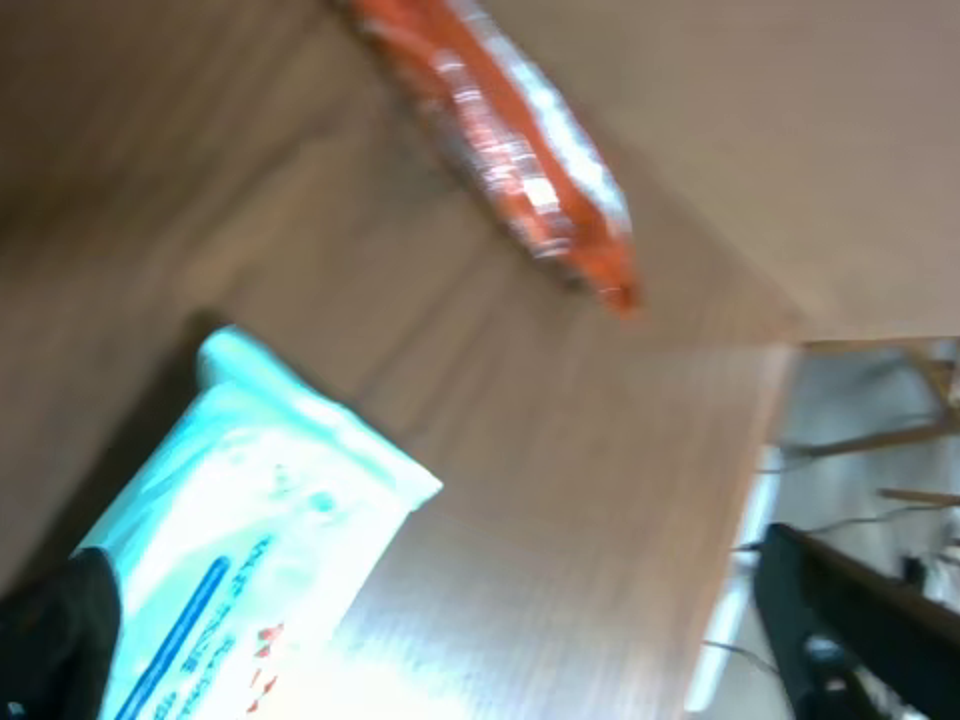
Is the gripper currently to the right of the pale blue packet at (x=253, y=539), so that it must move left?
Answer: Yes
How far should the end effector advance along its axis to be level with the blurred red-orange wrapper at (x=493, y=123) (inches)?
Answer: 7.6 inches
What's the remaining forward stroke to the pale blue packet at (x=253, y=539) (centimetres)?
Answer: 8.1 centimetres
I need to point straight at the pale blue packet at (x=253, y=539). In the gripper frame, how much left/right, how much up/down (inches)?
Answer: 2.0 inches to the left, 2.3 inches down
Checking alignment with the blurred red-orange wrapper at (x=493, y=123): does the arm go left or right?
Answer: Right
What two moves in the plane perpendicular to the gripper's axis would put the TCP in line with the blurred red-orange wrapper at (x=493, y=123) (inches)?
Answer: 1.0 inches to the right, 2.0 inches up
